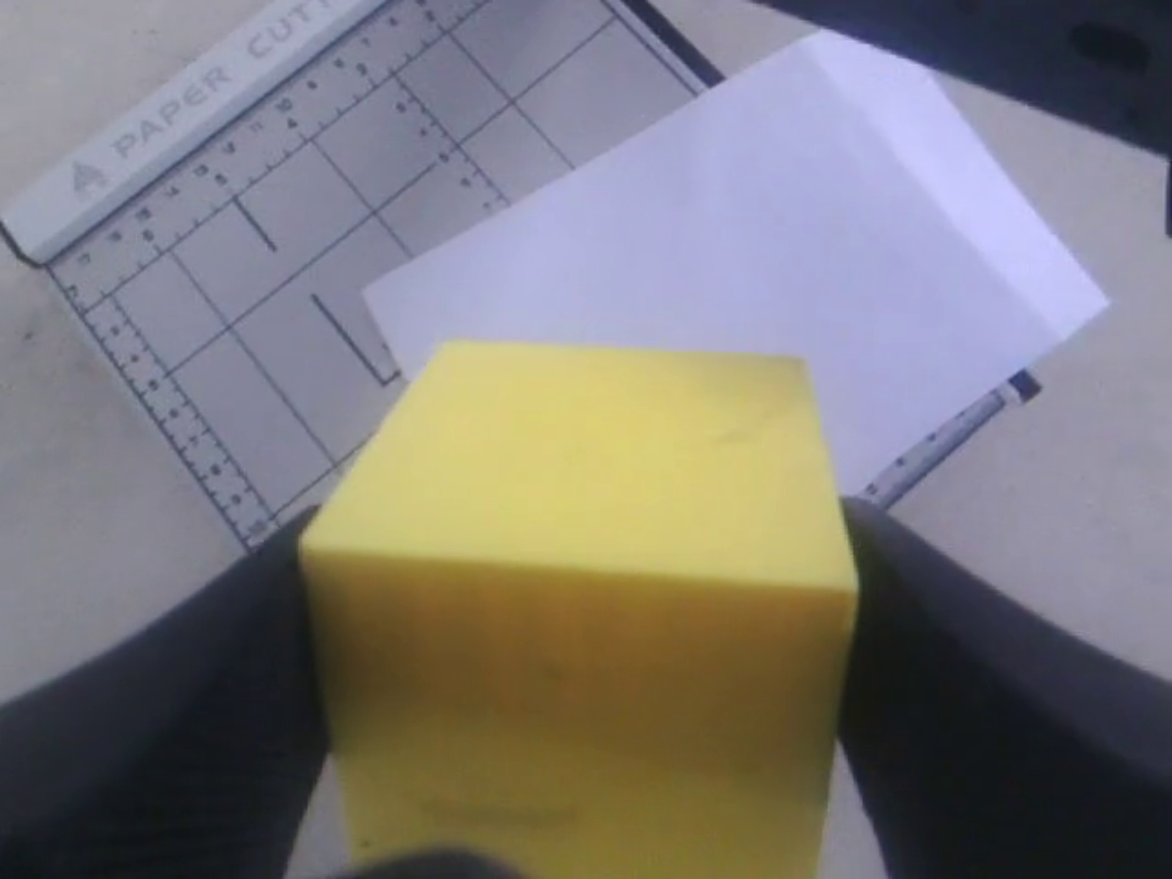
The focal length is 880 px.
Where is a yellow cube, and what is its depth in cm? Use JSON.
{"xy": [579, 568], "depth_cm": 9.6}
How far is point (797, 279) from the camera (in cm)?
23.7
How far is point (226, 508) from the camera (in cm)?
23.6
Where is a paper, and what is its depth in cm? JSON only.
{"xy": [819, 215], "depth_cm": 24.2}
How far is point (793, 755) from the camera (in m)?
0.10
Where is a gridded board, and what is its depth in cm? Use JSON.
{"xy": [217, 288], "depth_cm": 25.2}
